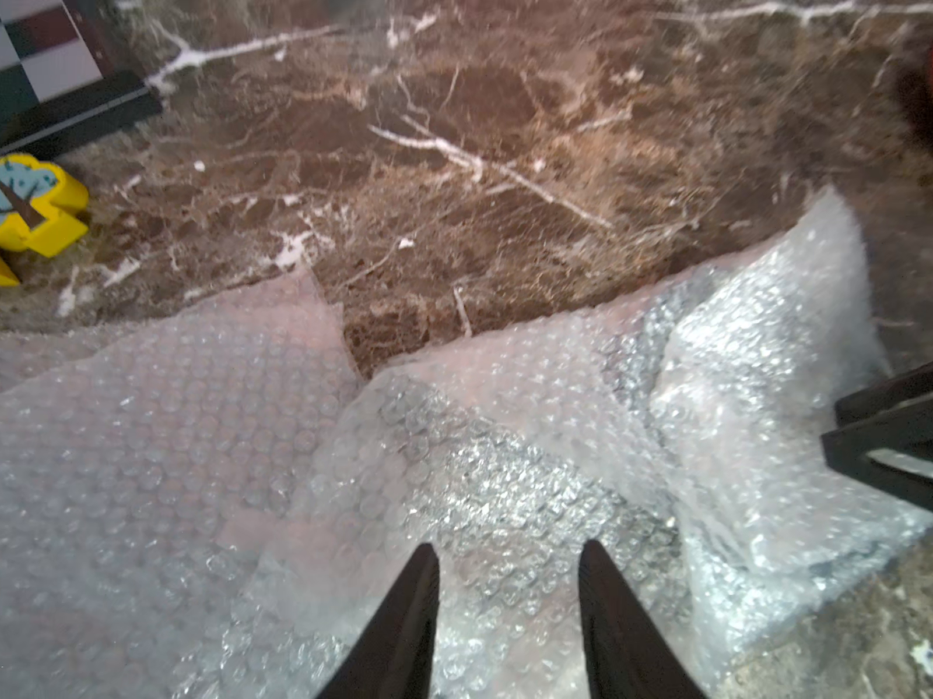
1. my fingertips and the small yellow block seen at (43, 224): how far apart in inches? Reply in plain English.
My estimate: 11.6 inches.
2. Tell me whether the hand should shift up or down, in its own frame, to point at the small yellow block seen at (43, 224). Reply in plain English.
Shift up.
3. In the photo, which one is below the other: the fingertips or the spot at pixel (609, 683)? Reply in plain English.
The spot at pixel (609, 683) appears below the fingertips in the photo.
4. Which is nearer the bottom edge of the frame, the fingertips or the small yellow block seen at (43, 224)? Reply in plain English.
The fingertips are nearer the bottom of the frame than the small yellow block seen at (43, 224).
